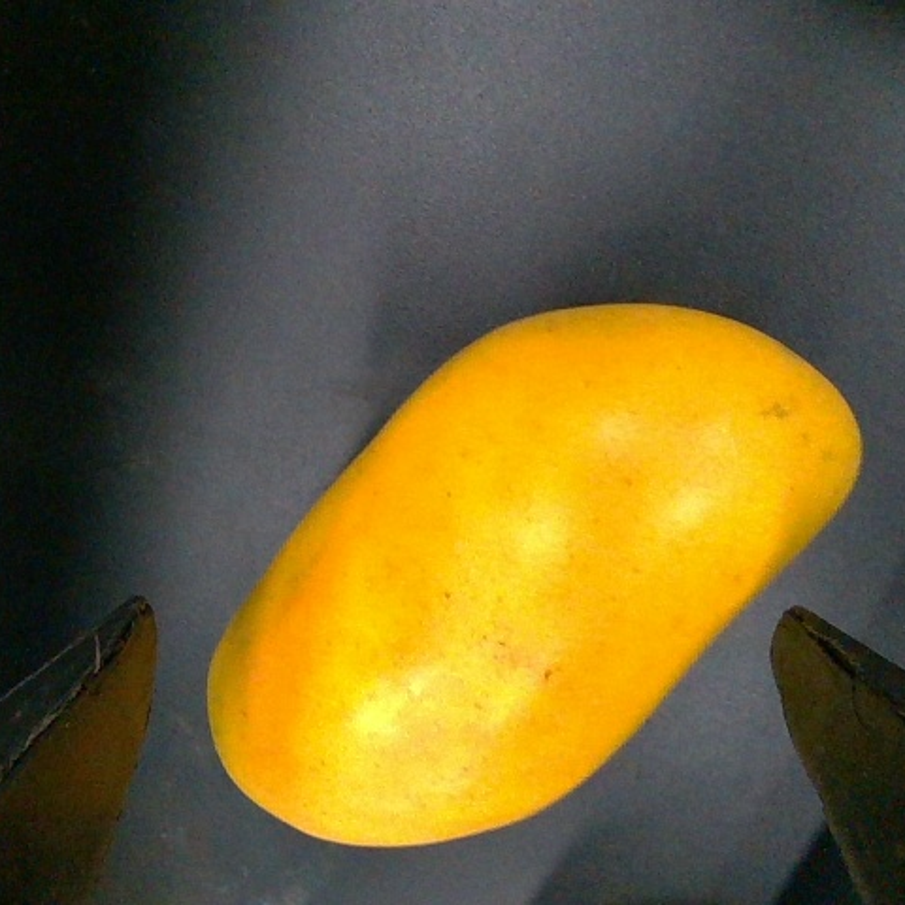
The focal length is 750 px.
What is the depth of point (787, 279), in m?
0.134
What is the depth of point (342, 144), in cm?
13.9
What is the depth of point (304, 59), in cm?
13.5
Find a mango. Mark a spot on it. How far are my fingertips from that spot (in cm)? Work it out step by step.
Where the fingertips would meet: pixel (461, 630), depth: about 10.0 cm
Mango: pixel (538, 572), depth: about 9.6 cm
Ahead = object depth - fingertip depth = 9.6 - 10.0 = -0.4 cm
Right of the fingertips: about 1.0 cm
Down from the fingertips: about -0.8 cm
Total distance = sqrt(ahead^2 + right^2 + down^2) = sqrt((-0.4)^2 + 1.0^2 + (-0.8)^2) = 1.3 cm
